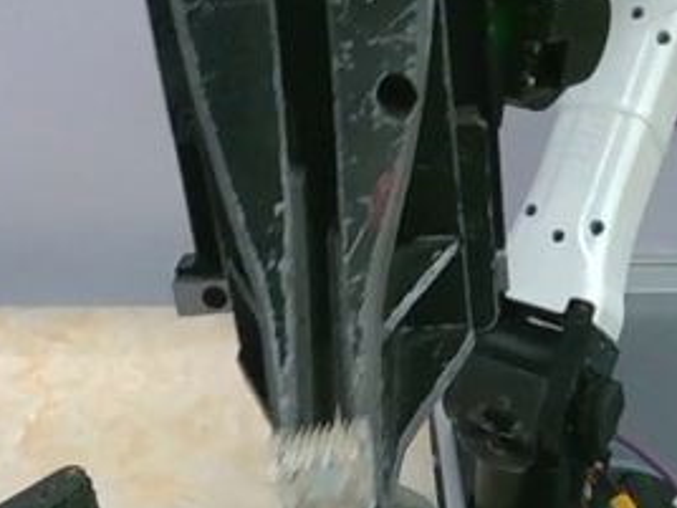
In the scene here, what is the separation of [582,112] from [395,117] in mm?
345

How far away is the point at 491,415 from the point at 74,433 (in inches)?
11.84

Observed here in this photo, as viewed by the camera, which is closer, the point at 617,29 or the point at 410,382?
the point at 410,382

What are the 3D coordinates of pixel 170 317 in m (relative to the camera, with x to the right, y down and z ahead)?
(-0.123, 0.049, 0.823)

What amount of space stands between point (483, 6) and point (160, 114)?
23.81 inches

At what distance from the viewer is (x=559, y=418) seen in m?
0.51

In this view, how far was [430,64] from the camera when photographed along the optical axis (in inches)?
8.96

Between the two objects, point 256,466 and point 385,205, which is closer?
point 385,205

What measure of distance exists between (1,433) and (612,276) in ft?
1.32

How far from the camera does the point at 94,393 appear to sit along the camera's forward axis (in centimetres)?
74.1

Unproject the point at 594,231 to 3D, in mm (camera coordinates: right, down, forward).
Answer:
(126, -10, 529)

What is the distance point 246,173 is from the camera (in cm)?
20.9

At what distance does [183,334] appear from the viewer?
0.80 metres

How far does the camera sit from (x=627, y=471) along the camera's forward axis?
2.158 feet

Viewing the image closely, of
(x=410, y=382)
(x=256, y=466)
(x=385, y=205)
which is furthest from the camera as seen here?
(x=256, y=466)

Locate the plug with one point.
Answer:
(327, 476)

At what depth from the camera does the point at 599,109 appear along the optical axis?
1.746 ft

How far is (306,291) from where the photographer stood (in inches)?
7.81
